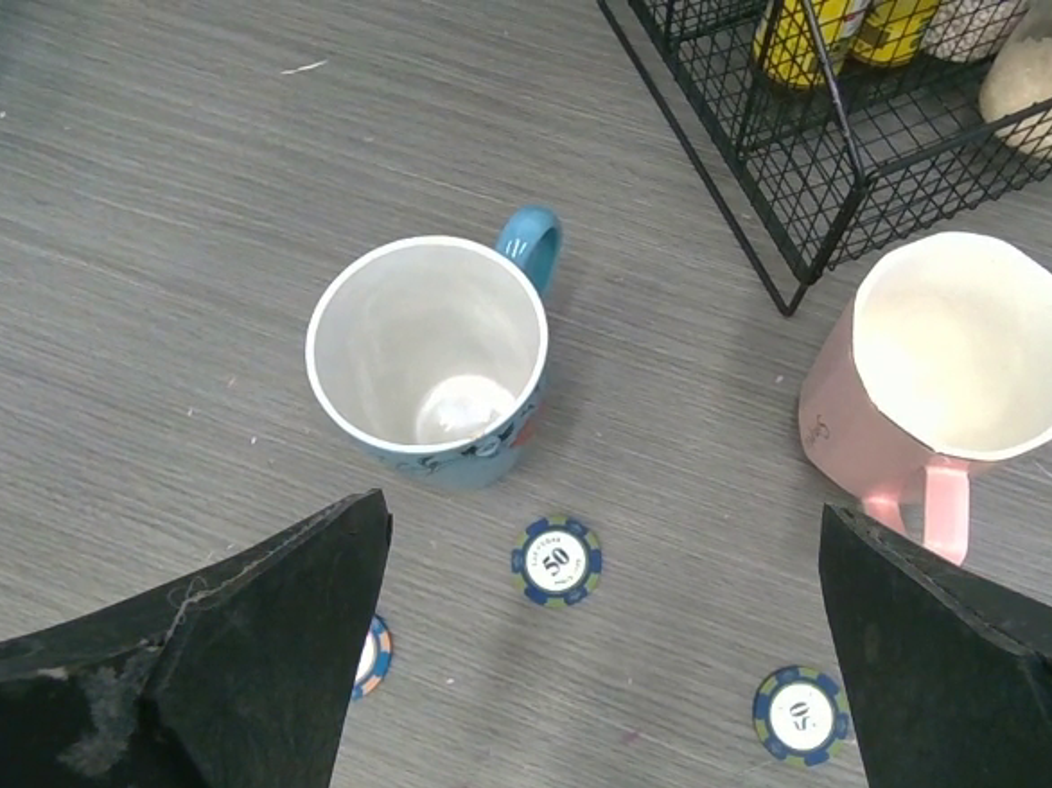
Q: If the blue mug located at (428, 323) is pushed straight away from the pink mug located at (945, 381), which way does the blue mug located at (428, 323) slide in the image, left or right?
A: Left
Q: From the viewpoint of someone looking back toward the camera, is the blue mug located at (428, 323) left of the pink mug located at (945, 381)?
A: No
